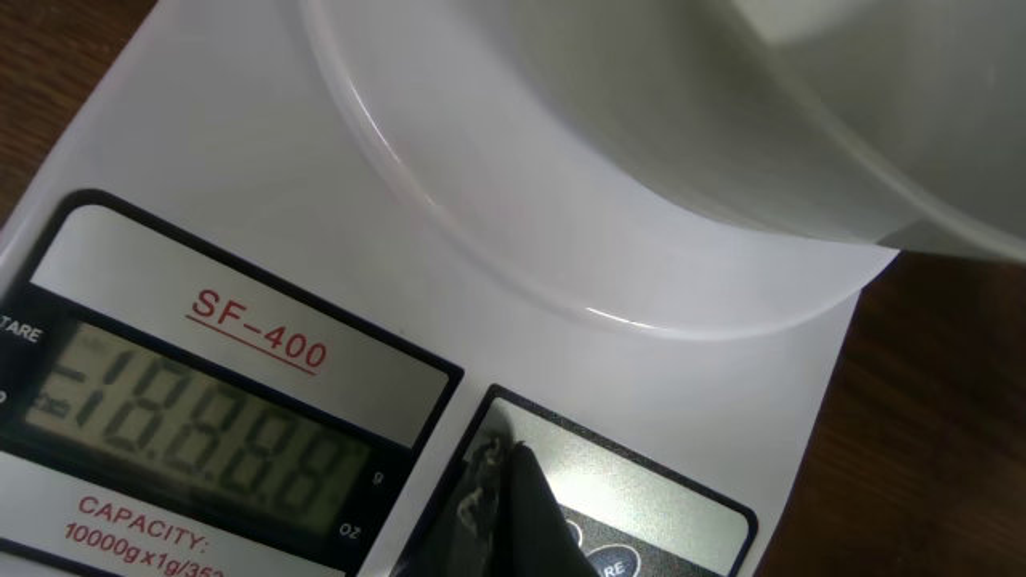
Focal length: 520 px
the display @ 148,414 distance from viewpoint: 3.3 inches
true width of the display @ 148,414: 0.7 inches
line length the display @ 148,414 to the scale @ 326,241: 1.6 inches
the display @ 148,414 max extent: 2.0 inches
